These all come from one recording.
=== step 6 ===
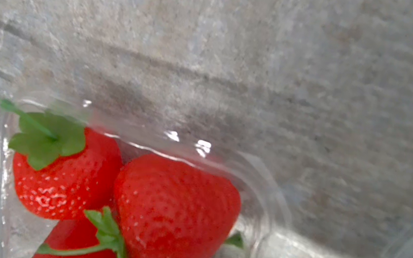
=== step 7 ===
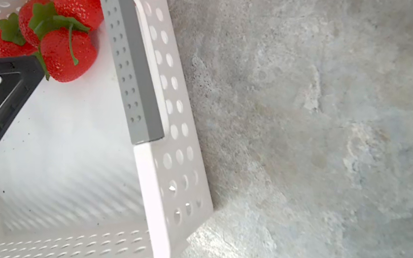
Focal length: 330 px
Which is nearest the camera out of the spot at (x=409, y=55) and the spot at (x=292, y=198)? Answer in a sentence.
The spot at (x=409, y=55) is nearer.
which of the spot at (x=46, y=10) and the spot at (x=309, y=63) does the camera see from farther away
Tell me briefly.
Probably the spot at (x=46, y=10).
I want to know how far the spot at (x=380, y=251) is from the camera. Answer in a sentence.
Its depth is about 19.7 cm.
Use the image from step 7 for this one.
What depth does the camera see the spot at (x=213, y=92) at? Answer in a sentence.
The depth is 23.2 cm.
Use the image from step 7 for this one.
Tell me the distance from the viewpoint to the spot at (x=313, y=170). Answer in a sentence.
It's 20.8 cm away.
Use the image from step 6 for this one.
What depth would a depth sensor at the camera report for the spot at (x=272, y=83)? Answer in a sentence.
I'd say 11.5 cm.
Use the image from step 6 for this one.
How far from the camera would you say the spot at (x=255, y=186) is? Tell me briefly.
12.5 cm, roughly.
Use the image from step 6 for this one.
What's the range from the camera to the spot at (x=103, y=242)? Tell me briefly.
11.3 cm from the camera.
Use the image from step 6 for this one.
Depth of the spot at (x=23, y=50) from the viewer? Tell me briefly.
Roughly 14.5 cm.
